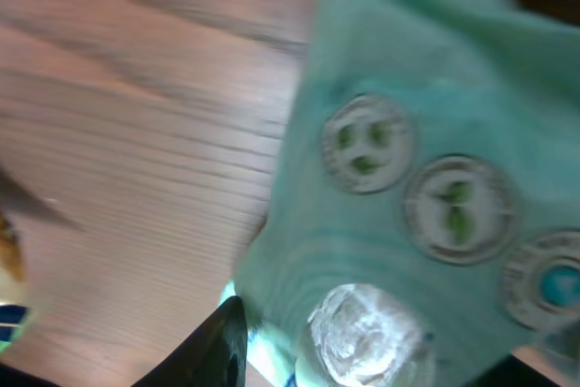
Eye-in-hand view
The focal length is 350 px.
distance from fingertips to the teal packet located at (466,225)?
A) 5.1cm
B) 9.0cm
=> A
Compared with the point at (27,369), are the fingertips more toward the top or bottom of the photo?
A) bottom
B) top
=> B
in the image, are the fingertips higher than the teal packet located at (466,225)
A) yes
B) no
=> B
